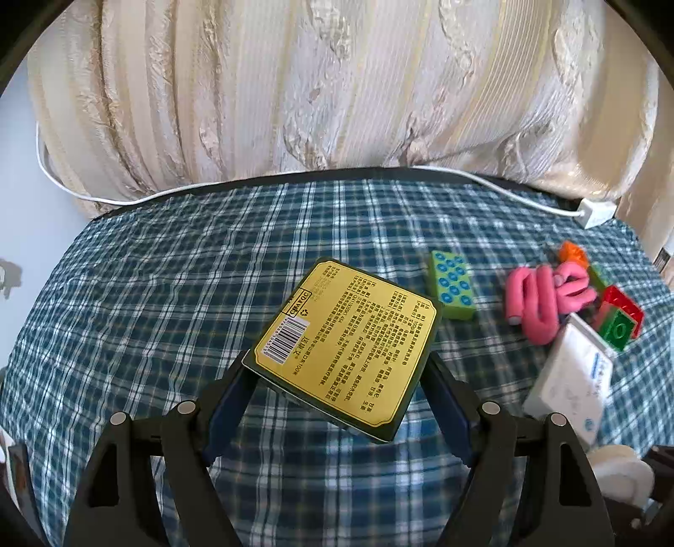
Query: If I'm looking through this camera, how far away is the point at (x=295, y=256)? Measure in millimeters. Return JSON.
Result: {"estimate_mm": 232}
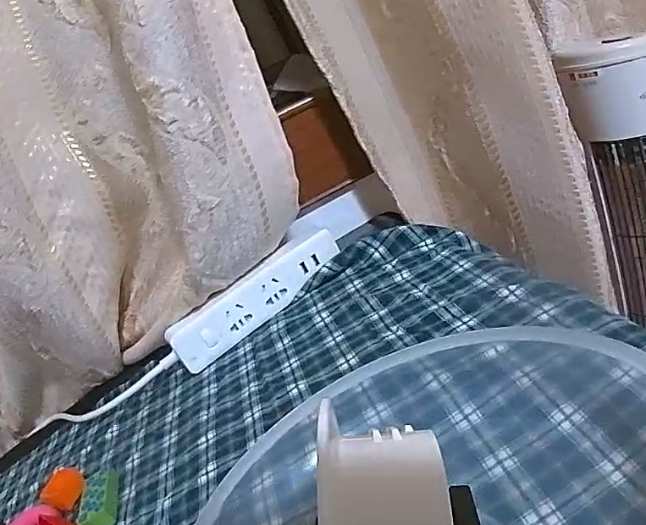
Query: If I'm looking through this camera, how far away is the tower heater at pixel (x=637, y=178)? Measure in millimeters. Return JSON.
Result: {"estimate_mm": 486}
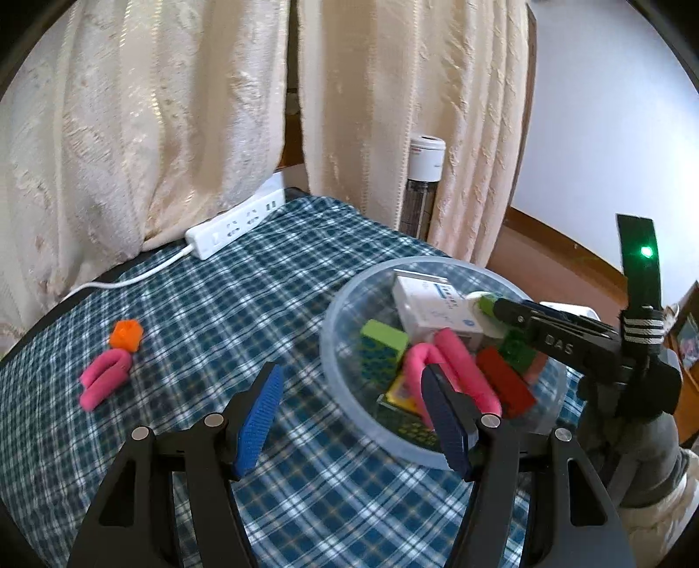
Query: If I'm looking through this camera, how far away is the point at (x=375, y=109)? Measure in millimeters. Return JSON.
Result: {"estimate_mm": 410}
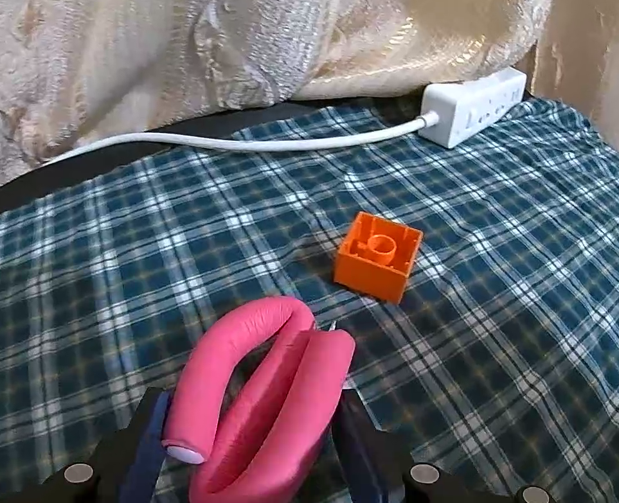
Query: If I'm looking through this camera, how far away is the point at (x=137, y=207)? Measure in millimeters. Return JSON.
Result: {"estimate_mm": 224}
